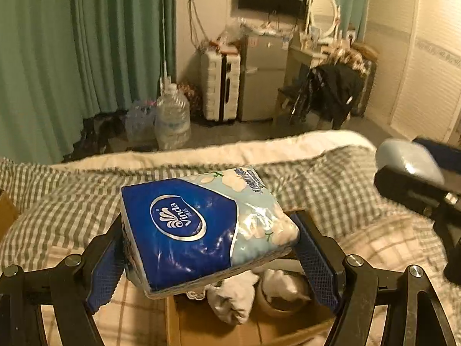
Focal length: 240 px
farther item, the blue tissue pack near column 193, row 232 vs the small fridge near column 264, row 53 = small fridge
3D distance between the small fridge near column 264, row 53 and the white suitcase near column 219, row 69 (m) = 0.41
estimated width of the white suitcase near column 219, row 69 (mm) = 307
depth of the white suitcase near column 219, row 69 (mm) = 1759
